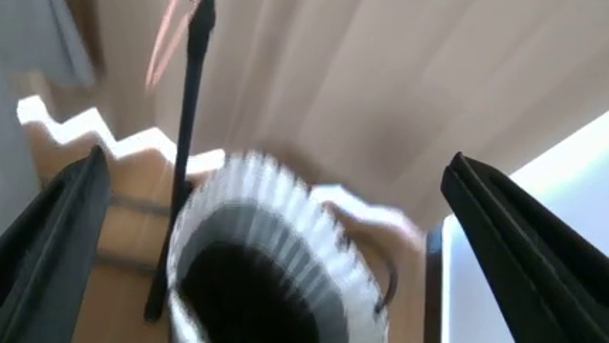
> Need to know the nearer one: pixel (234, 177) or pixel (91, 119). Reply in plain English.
Pixel (234, 177) is in front.
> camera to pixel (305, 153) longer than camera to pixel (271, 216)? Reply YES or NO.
YES
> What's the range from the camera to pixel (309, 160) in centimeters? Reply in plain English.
It's roughly 120.8 cm from the lens.
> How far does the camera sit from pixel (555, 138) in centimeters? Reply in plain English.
Estimated at 98.6 cm.
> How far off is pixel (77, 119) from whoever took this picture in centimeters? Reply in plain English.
Close to 114.1 cm.
